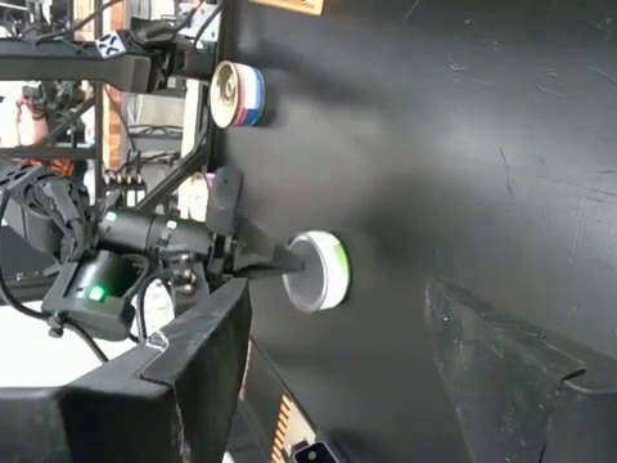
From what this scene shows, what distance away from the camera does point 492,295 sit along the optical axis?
0.309 m

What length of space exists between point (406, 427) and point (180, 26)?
1.811 ft

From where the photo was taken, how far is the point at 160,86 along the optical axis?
2.056 feet

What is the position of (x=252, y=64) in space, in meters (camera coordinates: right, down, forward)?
(-0.079, -0.235, 0.588)

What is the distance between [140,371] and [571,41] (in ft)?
0.972

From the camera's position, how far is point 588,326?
25.6cm

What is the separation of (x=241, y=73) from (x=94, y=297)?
33.3cm

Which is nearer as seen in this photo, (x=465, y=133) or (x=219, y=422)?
(x=219, y=422)

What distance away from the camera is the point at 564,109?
25.6cm

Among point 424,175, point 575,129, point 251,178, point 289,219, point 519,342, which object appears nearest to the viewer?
point 519,342

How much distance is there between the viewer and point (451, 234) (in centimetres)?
33.4

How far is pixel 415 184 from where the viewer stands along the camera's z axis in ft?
1.180

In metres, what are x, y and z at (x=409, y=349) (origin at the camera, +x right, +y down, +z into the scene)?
(0.092, 0.107, 0.382)

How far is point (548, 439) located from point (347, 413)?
44.3cm

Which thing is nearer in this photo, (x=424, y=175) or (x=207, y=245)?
(x=424, y=175)

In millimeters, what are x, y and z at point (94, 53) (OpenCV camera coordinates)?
(-279, -232, 540)

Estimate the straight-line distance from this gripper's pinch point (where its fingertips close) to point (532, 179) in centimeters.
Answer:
22.4

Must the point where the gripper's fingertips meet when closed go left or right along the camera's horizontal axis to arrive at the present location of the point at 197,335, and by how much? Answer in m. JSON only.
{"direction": "left", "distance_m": 0.030}

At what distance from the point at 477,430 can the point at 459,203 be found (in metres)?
0.265

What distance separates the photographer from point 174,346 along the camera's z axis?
0.069m

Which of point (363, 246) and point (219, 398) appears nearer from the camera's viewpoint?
point (219, 398)

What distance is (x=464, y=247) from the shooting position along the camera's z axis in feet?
1.065

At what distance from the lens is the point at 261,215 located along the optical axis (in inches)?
23.92

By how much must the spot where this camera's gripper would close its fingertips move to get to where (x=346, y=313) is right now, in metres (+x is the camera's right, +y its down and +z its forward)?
(0.031, 0.071, 0.346)

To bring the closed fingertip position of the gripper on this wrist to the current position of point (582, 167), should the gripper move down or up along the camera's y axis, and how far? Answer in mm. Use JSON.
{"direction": "up", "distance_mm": 57}

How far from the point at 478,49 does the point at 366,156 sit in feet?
0.456

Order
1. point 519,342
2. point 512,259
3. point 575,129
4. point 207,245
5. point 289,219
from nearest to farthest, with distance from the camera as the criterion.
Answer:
point 519,342 → point 575,129 → point 512,259 → point 207,245 → point 289,219
